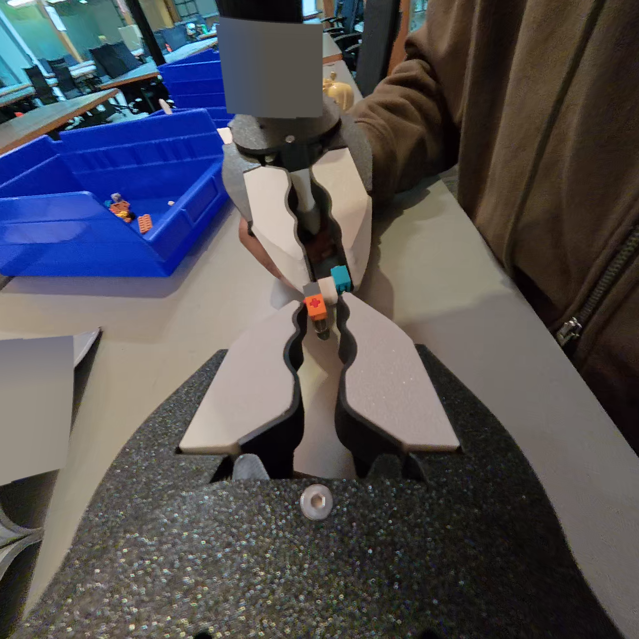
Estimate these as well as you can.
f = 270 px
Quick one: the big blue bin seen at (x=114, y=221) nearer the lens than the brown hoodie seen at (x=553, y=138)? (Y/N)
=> N
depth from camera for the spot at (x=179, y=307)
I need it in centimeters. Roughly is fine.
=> about 26 centimeters
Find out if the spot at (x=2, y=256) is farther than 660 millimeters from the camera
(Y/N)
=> N
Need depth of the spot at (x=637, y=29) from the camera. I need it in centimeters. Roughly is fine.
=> about 11 centimeters
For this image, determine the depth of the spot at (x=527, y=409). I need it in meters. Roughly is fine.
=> about 0.16 meters
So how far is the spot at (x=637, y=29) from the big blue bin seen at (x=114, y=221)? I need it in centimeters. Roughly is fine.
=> about 33 centimeters
